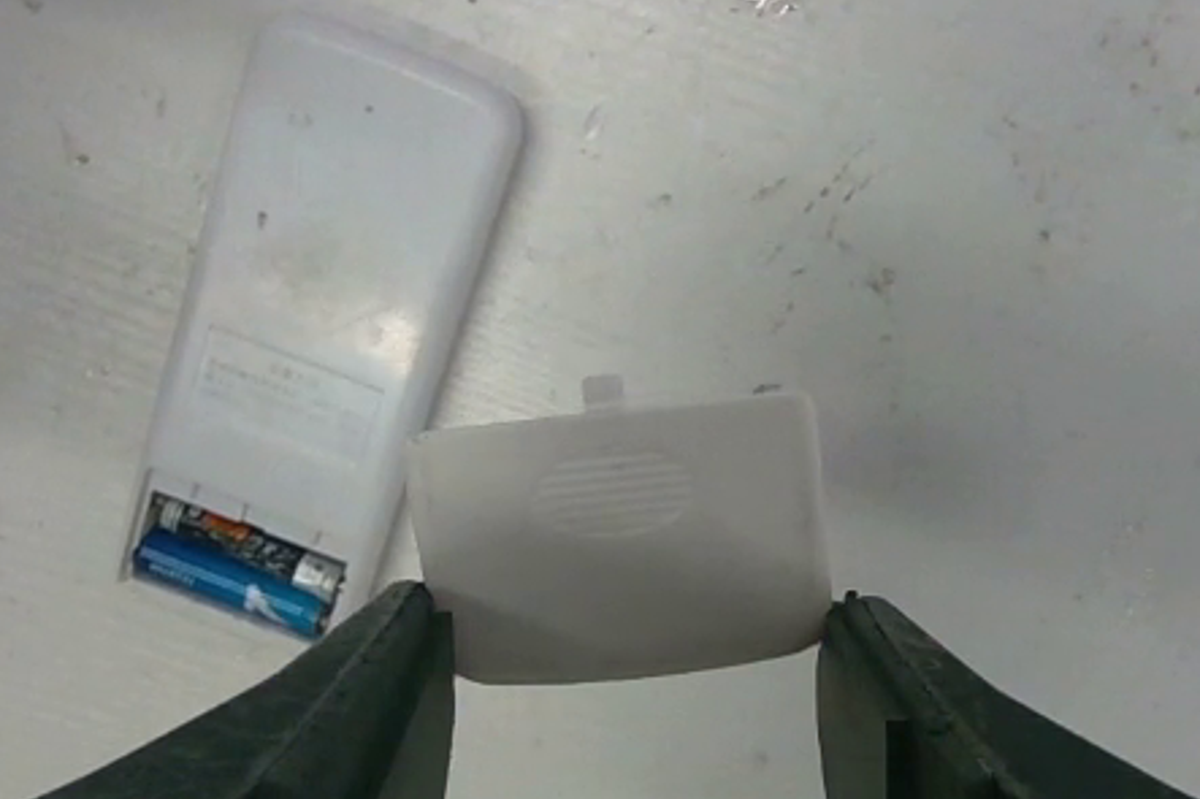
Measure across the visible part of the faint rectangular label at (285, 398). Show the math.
Physical size ≈ 3.7 cm
Edge pixels: (203, 366), (369, 431)
Size in pixels = √((369 - 203)² + (431 - 366)²) = 178 px
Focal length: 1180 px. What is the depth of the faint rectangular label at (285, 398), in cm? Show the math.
Depth = focal length · physical size / size in pixels = 1180 · 3.7 / 178 = 24.5 cm
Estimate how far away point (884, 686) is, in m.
0.113
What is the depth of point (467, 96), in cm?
22.5
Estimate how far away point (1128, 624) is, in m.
0.264
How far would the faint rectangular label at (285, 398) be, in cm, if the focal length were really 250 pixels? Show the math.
Depth = focal length · physical size / size in pixels = 250 · 3.7 / 178 = 5.2 cm
